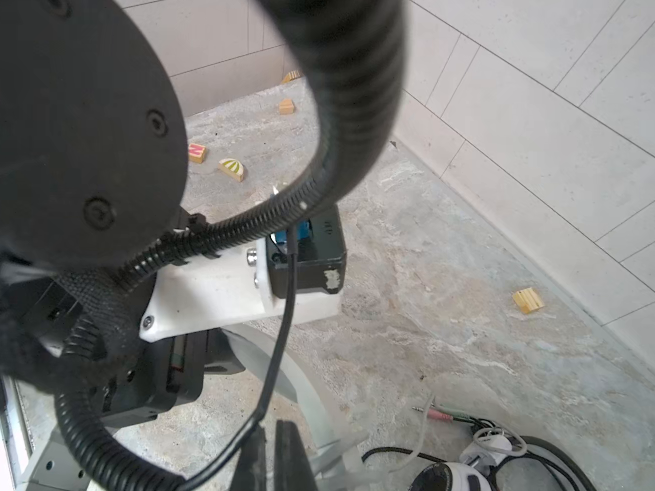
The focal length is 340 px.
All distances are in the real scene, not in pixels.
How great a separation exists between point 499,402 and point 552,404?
7.2 centimetres

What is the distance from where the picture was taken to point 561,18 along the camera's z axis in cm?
48.6

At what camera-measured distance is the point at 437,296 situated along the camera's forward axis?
540mm

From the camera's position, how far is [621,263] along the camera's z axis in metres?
0.550

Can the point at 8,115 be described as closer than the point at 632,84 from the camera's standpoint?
Yes

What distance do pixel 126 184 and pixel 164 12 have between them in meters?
0.647

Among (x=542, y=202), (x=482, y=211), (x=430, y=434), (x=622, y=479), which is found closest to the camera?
(x=430, y=434)

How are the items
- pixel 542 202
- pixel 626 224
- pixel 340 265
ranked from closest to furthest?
pixel 340 265 → pixel 626 224 → pixel 542 202

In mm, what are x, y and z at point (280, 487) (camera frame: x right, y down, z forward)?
(-10, 47, 69)

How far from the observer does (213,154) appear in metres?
0.595

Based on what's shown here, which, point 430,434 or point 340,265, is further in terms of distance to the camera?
point 430,434

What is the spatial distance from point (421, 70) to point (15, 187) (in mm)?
701

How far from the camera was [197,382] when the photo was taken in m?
0.152

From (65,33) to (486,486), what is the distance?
0.424 m

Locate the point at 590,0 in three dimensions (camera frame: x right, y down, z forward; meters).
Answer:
(0.301, -0.270, 0.460)

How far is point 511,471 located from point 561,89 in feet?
1.518

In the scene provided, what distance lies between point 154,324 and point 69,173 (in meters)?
0.092

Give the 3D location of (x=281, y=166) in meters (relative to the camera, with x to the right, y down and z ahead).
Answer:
(-0.089, -0.134, 0.614)

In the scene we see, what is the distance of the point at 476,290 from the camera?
56.1 centimetres

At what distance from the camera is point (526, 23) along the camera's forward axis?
0.513 metres

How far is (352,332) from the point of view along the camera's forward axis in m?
0.478

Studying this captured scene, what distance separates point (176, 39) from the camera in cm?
58.7

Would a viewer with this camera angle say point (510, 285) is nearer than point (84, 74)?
No
